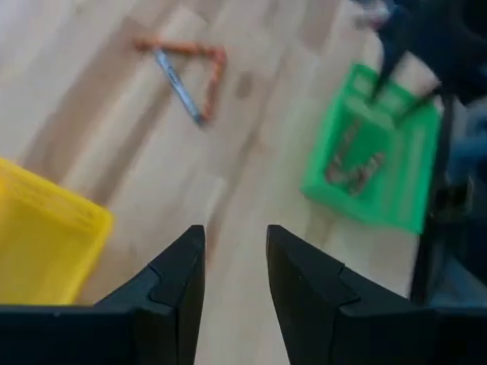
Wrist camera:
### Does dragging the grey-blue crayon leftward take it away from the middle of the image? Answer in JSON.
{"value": "yes"}

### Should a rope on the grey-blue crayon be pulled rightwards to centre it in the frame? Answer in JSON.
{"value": "yes"}

